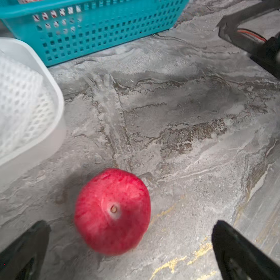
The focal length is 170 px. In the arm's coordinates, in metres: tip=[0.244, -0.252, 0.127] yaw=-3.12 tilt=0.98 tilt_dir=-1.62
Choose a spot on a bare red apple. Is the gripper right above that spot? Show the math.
Bare red apple: pixel (113, 210)
Going straight down, the gripper lands at: (126, 234)
Gap right in the picture ≈ -0.011 m
Gap up in the picture ≈ 0.016 m
Picture right, in the arm's axes = (cos(yaw), sin(yaw)) = (cos(-3.12), sin(-3.12)) = (-1.000, -0.022)
Picture up, in the arm's axes = (-sin(yaw), cos(yaw)) = (0.022, -1.000)
Move = gap right * picture right + gap up * picture up = -0.011 * (-1.000, -0.022) + 0.016 * (0.022, -1.000) = (0.011, -0.016) m
Target = tip + move = (0.244, -0.252) + (0.011, -0.016) = (0.255, -0.268) m
Distance to move = sqrt(0.011^2 + (-0.016)^2) = 0.019 m
Lined up (within 0.02 m)? 0.019 < 0.02, so yes
